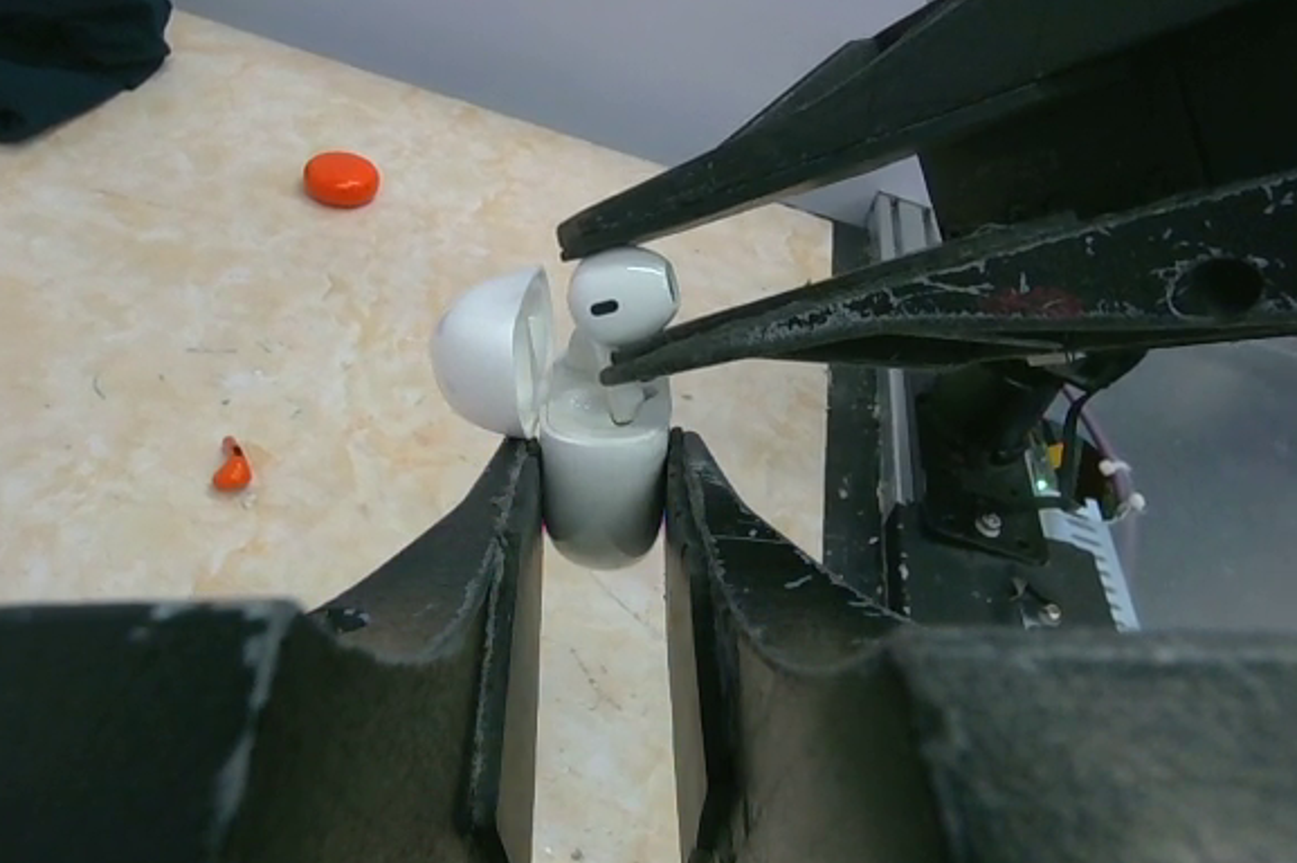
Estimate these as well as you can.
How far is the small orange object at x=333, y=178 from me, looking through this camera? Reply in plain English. About 22.5 inches from the camera.
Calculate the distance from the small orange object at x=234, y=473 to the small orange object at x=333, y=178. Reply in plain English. Best guess: 9.8 inches.
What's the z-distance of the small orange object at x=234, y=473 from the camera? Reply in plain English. Maybe 15.1 inches.
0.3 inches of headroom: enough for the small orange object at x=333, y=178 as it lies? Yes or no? No.
